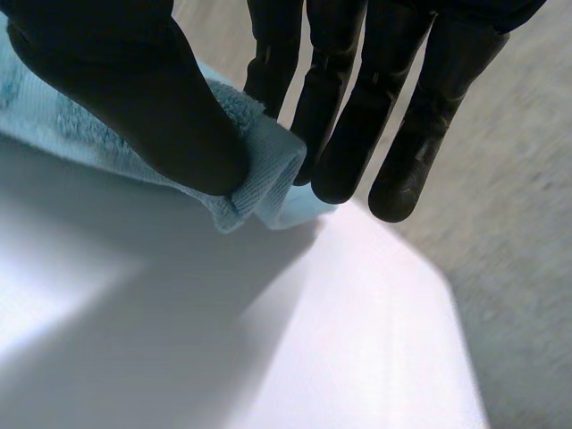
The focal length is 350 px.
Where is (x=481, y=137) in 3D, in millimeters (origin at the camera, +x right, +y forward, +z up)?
(300, 528, 112)

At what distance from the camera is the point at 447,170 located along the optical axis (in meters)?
0.56

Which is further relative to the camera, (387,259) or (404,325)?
(387,259)

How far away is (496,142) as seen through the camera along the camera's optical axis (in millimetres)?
524

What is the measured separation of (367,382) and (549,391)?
21.87 inches

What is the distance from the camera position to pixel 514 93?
49.7 cm

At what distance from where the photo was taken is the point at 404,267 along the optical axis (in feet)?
1.72

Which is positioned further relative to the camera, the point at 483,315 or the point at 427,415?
the point at 483,315

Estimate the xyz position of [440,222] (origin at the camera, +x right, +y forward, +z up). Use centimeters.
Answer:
(26.3, 58.7, -1.9)

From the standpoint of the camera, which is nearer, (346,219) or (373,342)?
(373,342)

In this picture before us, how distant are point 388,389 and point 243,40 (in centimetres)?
54.4

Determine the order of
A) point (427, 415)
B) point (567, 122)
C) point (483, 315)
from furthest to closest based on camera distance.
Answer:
point (483, 315), point (567, 122), point (427, 415)

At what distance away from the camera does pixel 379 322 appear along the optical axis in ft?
1.20

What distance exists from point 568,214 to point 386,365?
0.42 metres

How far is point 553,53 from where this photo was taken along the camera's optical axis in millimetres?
470

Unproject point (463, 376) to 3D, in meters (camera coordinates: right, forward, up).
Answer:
(0.198, 0.383, -0.181)

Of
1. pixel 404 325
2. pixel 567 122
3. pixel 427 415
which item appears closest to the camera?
pixel 427 415

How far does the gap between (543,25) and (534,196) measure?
237mm

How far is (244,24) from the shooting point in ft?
1.89

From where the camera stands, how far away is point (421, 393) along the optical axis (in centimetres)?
31.8

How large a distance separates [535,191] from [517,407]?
1.386 feet

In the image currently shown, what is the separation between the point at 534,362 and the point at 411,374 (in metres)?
0.44

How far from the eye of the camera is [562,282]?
55.9cm
